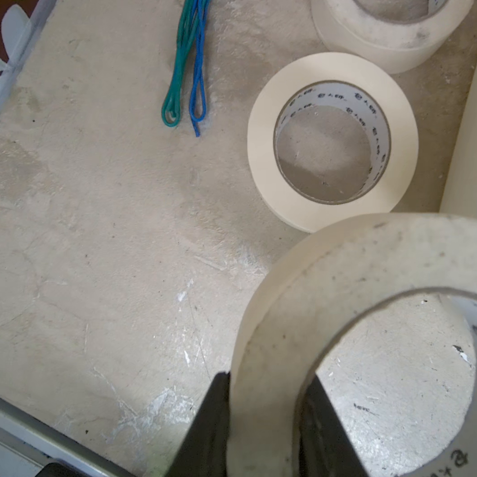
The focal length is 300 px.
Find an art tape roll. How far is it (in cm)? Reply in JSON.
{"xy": [330, 79], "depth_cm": 20.7}
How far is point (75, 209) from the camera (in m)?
0.242
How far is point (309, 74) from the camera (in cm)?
20.7
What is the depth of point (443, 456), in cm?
11.5
